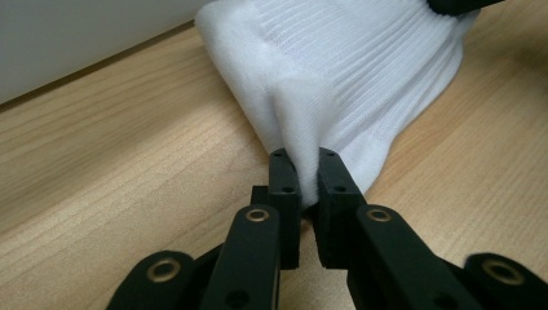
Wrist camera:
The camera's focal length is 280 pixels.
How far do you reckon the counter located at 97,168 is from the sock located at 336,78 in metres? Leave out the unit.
0.101

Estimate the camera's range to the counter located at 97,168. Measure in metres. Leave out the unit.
0.106

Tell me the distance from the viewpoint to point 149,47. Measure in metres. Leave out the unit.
0.133

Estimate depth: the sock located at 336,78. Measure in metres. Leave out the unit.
0.115

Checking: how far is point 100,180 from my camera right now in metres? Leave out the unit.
0.104

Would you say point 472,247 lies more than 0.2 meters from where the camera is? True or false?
False

